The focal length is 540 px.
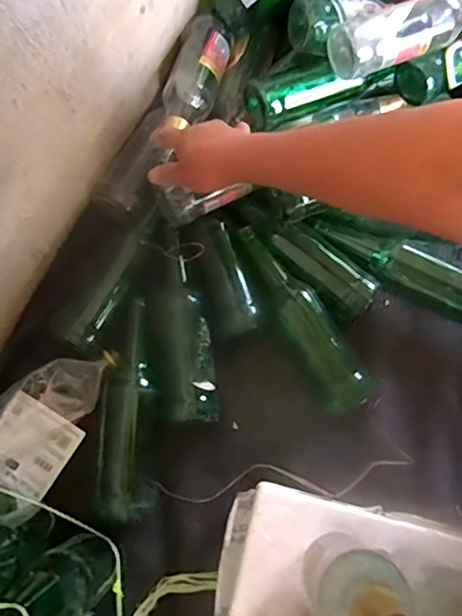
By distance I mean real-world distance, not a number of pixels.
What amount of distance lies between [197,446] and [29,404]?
0.219 meters

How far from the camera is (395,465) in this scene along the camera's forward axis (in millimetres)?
688

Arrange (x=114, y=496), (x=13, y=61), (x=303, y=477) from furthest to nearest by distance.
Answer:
(x=303, y=477) → (x=114, y=496) → (x=13, y=61)

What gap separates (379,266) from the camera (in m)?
0.723

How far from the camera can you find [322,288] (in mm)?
697

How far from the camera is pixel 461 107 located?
356 millimetres

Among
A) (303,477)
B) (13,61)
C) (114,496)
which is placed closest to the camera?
(13,61)

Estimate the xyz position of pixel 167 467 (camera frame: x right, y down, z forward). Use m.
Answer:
(-0.076, 0.190, 0.674)

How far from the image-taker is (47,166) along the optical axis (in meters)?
0.640

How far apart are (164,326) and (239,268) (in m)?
0.121

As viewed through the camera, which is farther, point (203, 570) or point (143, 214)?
point (143, 214)

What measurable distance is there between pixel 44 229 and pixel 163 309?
180 millimetres

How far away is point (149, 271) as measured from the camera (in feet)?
2.338

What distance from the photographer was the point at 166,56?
761mm

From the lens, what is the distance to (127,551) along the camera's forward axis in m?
0.673

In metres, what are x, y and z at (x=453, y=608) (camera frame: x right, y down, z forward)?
(0.153, 0.205, 0.383)

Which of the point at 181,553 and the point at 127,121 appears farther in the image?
the point at 127,121

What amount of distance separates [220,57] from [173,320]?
14.50 inches

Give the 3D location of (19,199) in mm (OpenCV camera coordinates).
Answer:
(-238, -122, 615)

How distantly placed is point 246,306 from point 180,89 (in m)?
0.325

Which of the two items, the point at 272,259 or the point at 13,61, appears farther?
the point at 272,259

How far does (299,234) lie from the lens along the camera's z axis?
0.709m

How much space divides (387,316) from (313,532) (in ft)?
1.018
